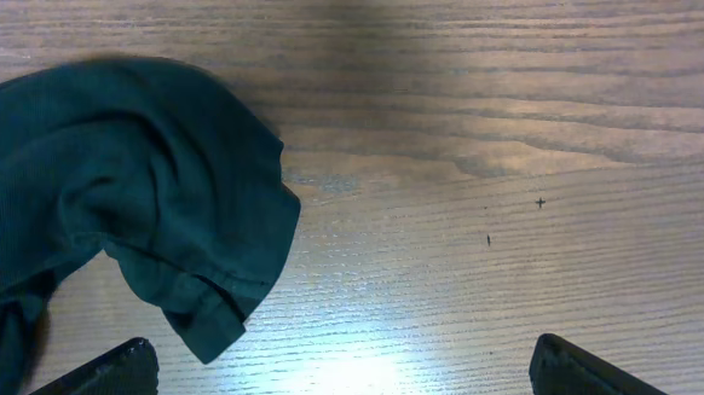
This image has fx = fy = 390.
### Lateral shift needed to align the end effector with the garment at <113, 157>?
That's 105 mm left.

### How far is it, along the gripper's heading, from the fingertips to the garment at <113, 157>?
It's 107 mm.

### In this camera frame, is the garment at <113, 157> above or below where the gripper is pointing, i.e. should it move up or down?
Direction: up.

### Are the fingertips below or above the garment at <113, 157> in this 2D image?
In the 2D image, the fingertips are below the garment at <113, 157>.

